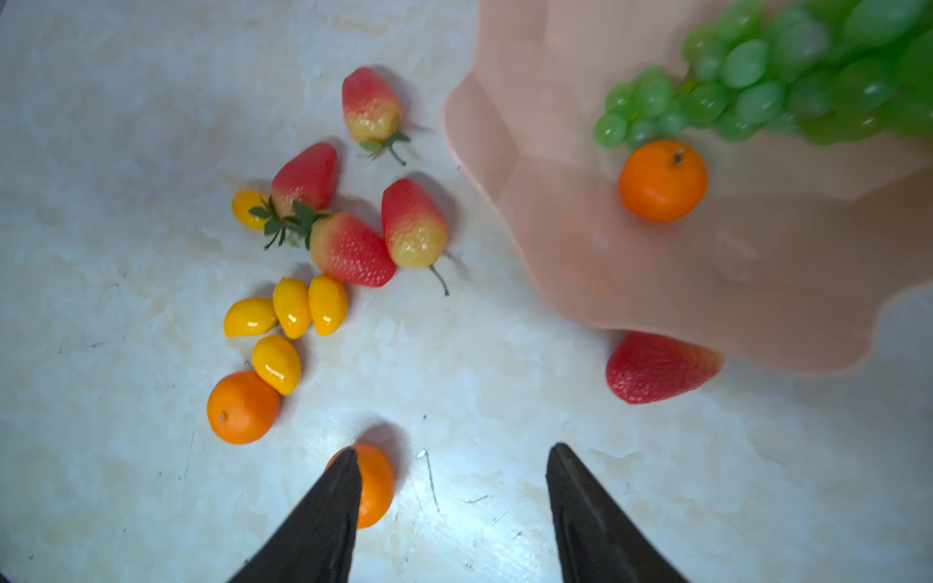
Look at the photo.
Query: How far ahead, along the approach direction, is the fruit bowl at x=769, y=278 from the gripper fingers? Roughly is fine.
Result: 8 centimetres
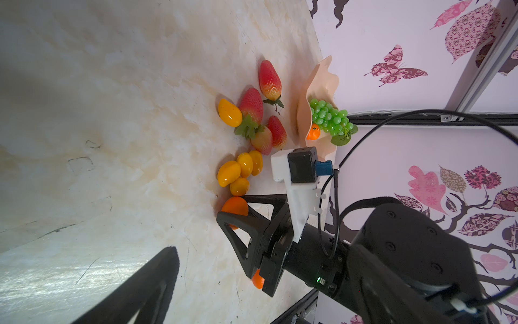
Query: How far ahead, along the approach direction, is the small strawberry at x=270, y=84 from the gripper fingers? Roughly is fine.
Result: 24 centimetres
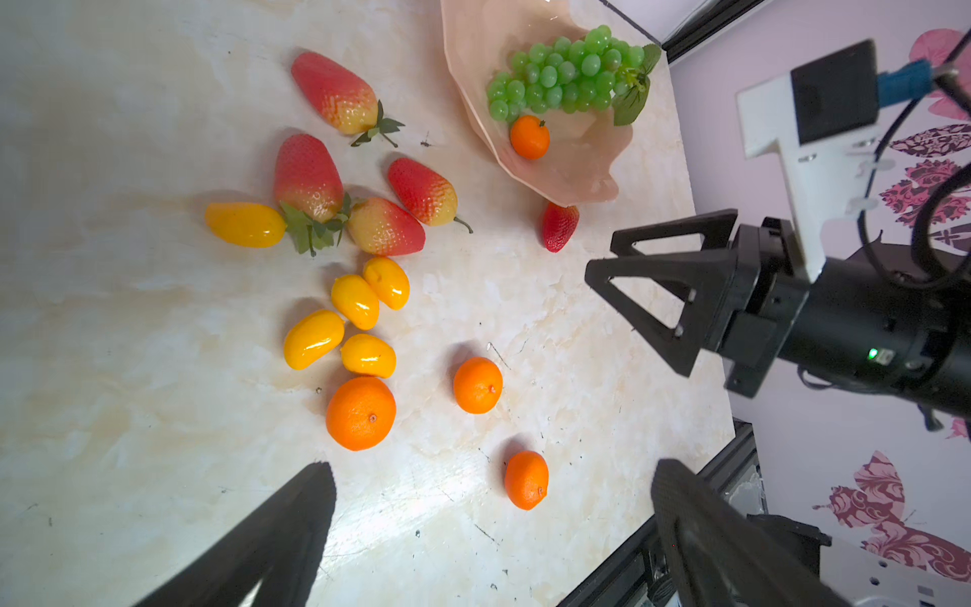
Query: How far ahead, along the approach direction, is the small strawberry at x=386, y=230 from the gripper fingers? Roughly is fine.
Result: 17 centimetres
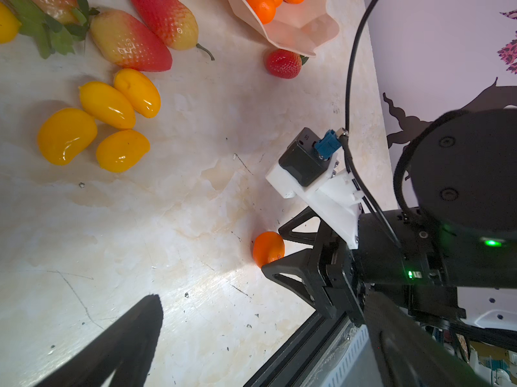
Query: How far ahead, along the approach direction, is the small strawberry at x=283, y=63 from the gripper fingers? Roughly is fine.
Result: 27 centimetres
